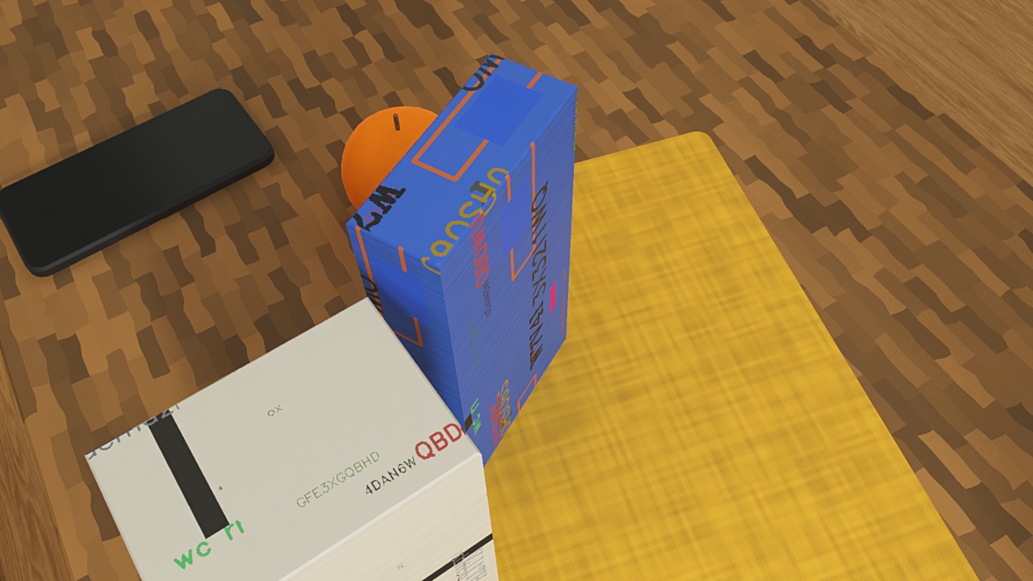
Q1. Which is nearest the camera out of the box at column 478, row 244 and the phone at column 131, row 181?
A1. the box

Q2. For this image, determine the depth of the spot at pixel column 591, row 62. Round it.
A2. 59 cm

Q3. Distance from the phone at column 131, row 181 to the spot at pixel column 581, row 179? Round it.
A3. 26 cm

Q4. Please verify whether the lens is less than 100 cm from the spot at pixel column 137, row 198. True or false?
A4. true

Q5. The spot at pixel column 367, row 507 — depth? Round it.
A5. 25 cm

